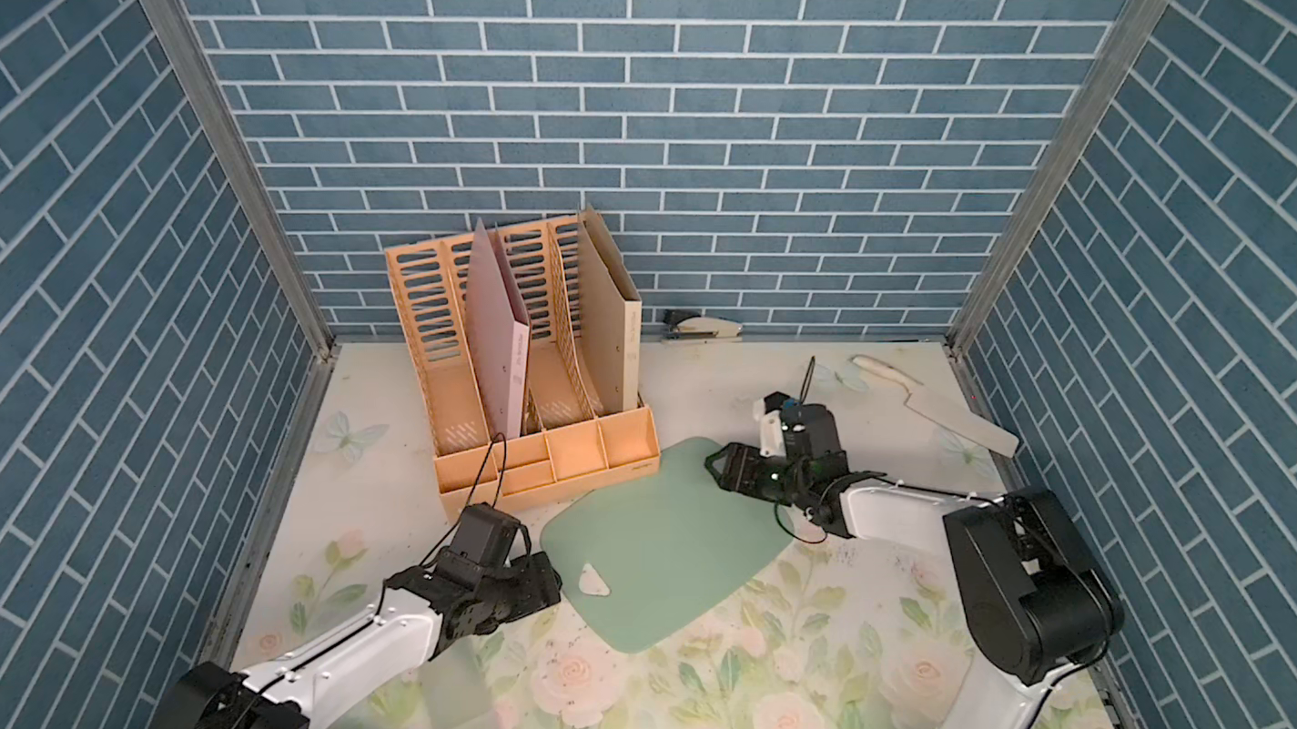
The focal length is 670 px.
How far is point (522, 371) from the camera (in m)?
0.881
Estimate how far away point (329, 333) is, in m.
1.261
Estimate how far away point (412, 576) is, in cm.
65.1
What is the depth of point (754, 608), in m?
0.914
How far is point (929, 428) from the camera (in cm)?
112.1
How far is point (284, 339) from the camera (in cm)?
115.4
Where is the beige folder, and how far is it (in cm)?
(611, 345), 94.6 cm
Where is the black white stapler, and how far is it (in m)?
(712, 329), 1.248 m
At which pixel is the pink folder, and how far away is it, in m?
(496, 313), 0.893 m
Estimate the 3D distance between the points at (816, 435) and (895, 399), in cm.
45.1
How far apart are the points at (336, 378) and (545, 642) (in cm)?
61.6
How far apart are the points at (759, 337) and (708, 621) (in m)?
0.567
